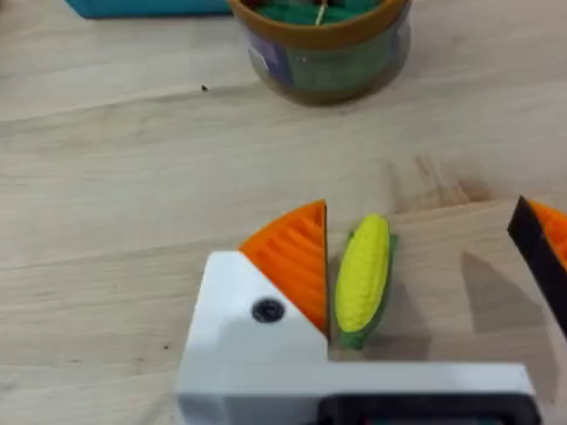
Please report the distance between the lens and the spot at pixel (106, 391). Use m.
0.266 metres from the camera.

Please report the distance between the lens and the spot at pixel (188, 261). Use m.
0.248 metres from the camera.

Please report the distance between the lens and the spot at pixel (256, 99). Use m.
0.225 metres from the camera.

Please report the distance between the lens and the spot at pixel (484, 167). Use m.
0.251 metres from the camera.

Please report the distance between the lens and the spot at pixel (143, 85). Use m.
0.229 metres from the camera.

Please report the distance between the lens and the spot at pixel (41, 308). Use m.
0.244 metres from the camera.

